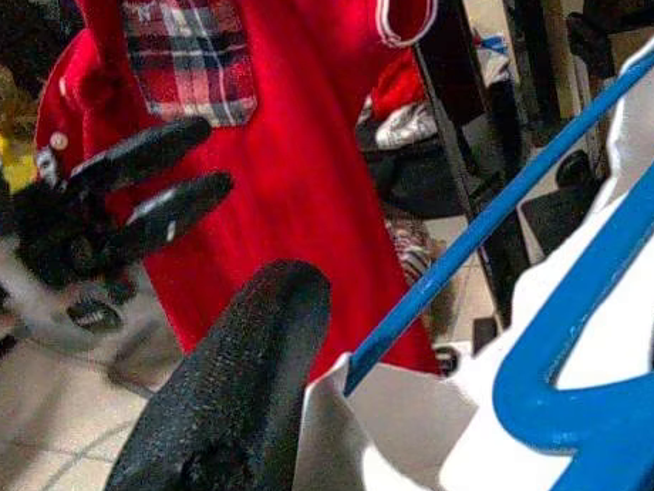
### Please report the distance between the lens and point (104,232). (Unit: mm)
roughly 328 mm

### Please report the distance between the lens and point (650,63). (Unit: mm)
roughly 163 mm

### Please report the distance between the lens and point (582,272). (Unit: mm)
roughly 74 mm

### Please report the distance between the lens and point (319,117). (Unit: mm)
roughly 445 mm

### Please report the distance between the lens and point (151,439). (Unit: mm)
roughly 63 mm

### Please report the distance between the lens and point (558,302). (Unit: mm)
roughly 72 mm

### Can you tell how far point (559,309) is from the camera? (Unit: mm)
roughly 71 mm

